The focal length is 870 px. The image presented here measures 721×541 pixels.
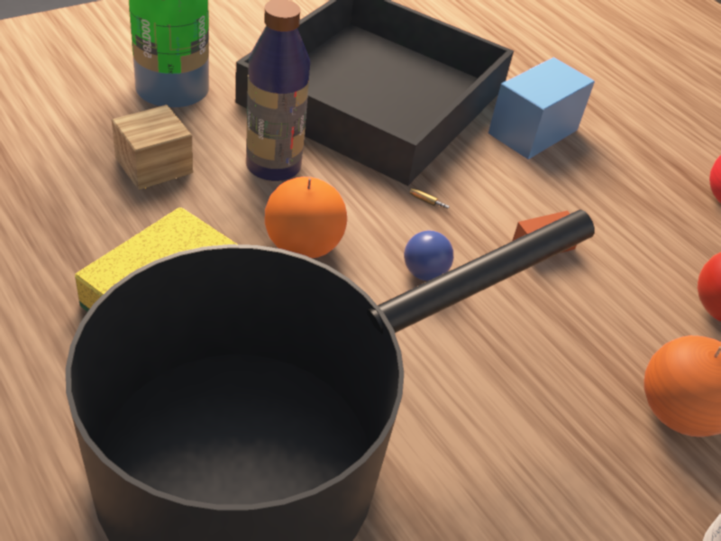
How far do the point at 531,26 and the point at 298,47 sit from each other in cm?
45.4

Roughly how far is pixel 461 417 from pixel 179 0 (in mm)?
459

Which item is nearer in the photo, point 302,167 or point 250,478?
point 250,478

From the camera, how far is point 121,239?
74.5 cm

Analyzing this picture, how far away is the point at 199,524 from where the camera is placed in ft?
1.530

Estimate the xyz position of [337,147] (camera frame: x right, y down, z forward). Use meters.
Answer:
(-0.023, -0.122, 0.861)

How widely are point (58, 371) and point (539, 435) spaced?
0.360m

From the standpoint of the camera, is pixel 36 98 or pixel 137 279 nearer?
pixel 137 279

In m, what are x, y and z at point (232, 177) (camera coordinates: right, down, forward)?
(-0.120, -0.088, 0.820)

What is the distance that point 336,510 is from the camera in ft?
1.642

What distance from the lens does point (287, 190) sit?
721 mm

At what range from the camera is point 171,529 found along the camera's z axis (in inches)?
18.80

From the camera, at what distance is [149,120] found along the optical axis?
791mm

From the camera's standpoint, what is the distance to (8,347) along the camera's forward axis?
65.2cm

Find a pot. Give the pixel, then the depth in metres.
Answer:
[253,389], 0.646 metres

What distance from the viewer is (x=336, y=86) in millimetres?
942

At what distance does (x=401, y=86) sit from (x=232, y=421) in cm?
47.5

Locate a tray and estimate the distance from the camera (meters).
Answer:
(391,83), 0.958 meters

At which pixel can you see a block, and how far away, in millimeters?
(152, 146), 767 millimeters

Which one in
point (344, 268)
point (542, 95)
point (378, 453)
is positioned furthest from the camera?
point (542, 95)
